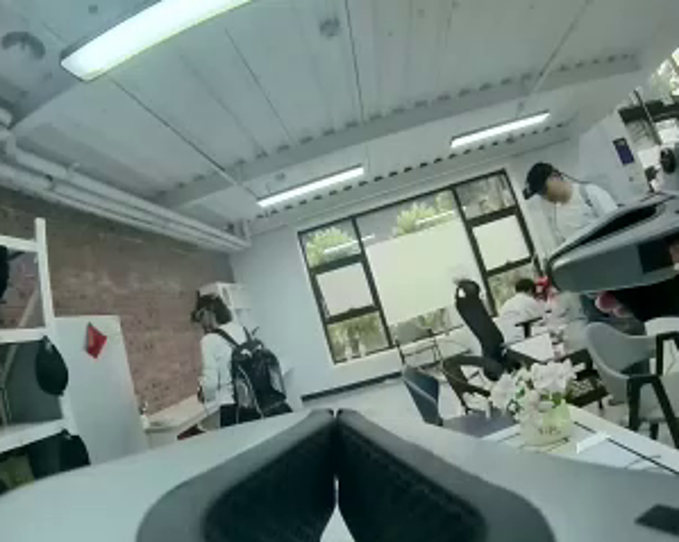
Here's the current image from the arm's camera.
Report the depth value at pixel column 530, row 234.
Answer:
~481.3 cm
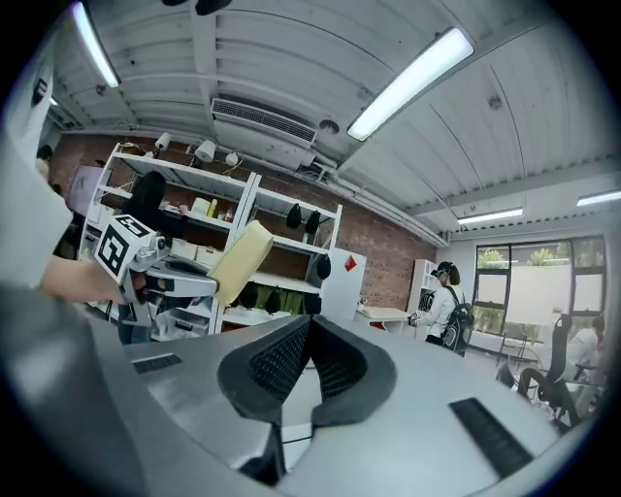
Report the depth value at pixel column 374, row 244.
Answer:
~281.6 cm
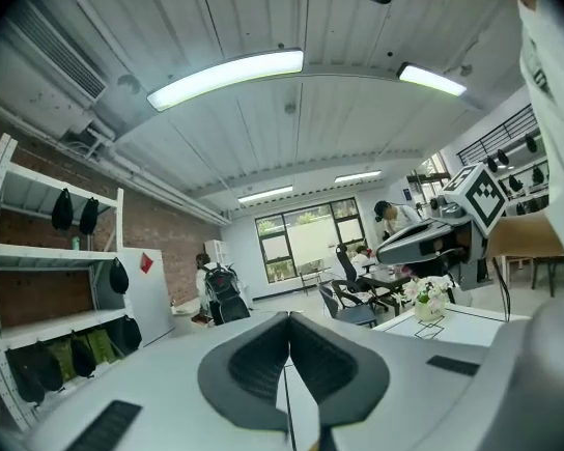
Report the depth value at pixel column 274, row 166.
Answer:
~312.5 cm
